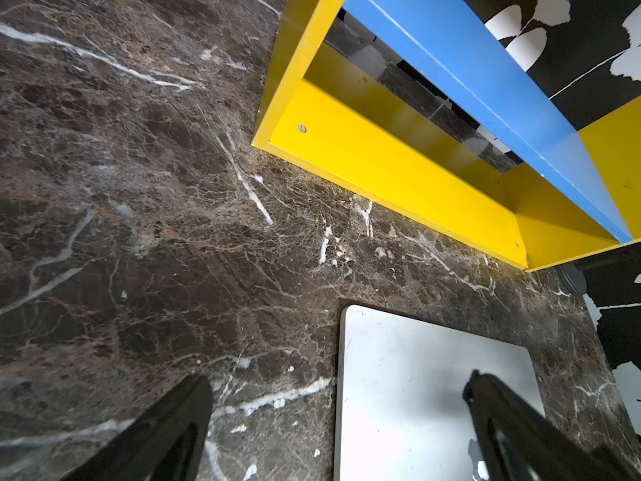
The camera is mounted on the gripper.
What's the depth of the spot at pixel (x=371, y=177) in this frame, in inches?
12.2 in

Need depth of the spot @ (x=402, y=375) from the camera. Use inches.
9.1 in

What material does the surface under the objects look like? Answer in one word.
Marble

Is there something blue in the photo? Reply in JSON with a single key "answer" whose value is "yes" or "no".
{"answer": "yes"}

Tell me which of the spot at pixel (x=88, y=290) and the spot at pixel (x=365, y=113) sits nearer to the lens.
the spot at pixel (x=88, y=290)

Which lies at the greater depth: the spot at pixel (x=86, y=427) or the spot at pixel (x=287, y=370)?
the spot at pixel (x=287, y=370)

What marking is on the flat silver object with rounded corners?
a dark logo

